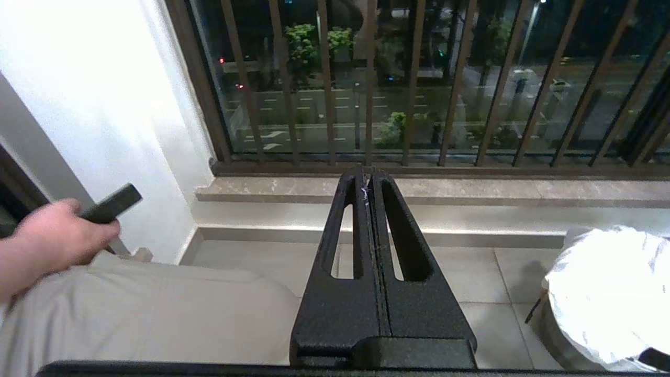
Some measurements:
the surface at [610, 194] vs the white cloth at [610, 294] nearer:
The white cloth at [610, 294].
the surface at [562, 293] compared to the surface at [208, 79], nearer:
The surface at [562, 293].
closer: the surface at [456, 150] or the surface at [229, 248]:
The surface at [456, 150].
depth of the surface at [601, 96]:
39.6 inches.
